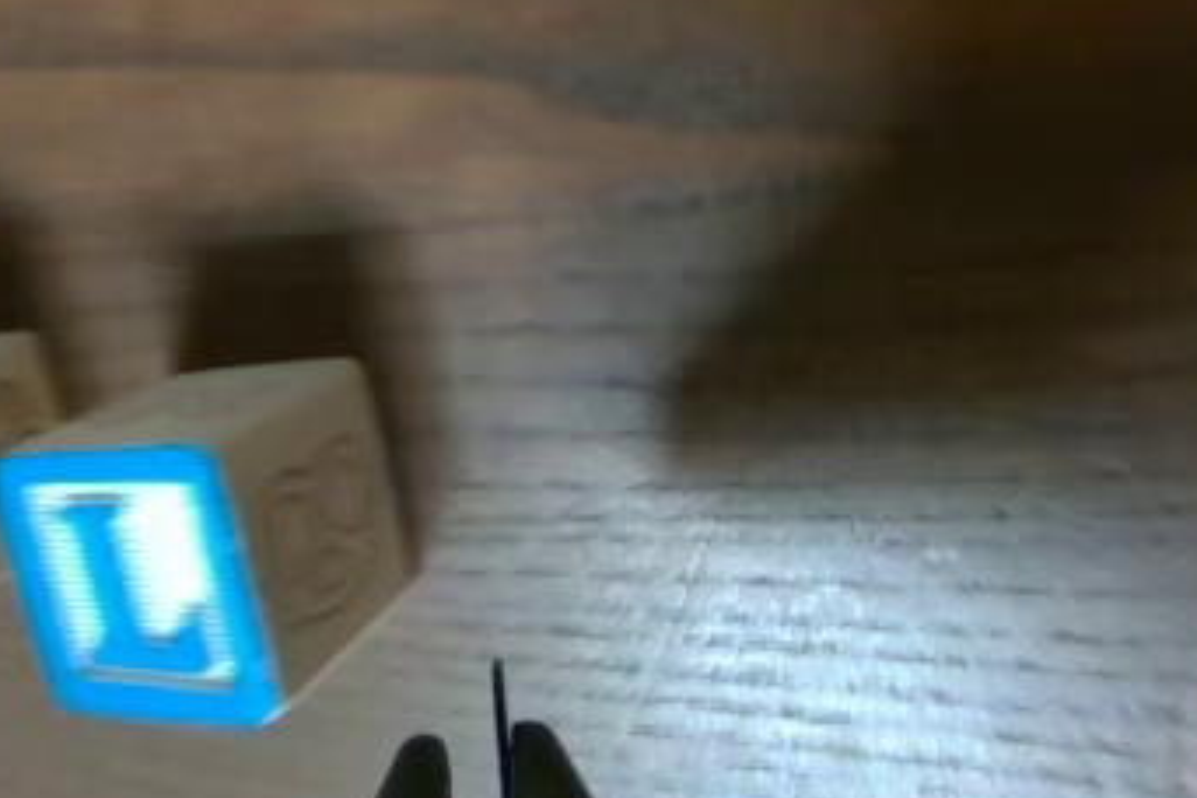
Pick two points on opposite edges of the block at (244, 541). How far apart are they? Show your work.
True span ~ 4.2 cm
Edges: (27, 610), (391, 496)
Span in the image = sqrt((391 - 27)**2 + (610 - 496)**2) = 381 px
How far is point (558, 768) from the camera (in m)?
0.09
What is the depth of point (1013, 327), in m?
0.10
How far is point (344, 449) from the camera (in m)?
0.13
